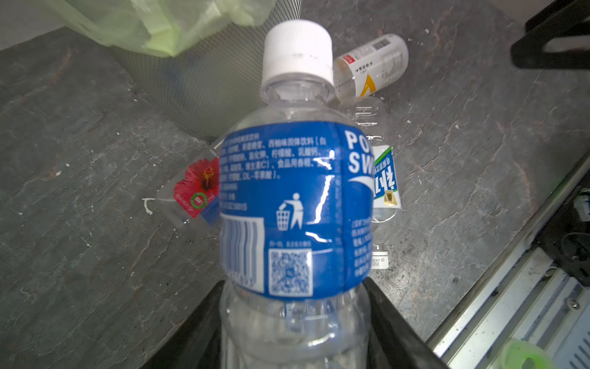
Which has the larger distance to the camera, the point at <128, 319> or the point at <515, 243>?
Answer: the point at <515, 243>
What's the z-distance of the point at <177, 195> from the camera? In inches, please.
Answer: 8.5 inches
Distance of the point at <281, 168> from the lens? In inches, please.
Answer: 2.4 inches
Need to know the nearer one: the point at <67, 114> or the point at <333, 339>.
Answer: the point at <333, 339>
How far would I have to move to get from the point at <333, 339> to the point at <177, 195> in a straight line? In inches, please.
Answer: 8.1 inches
Has the point at <532, 118> got more than 30 inches of space between it and the camera? Reply YES or NO.
Answer: NO
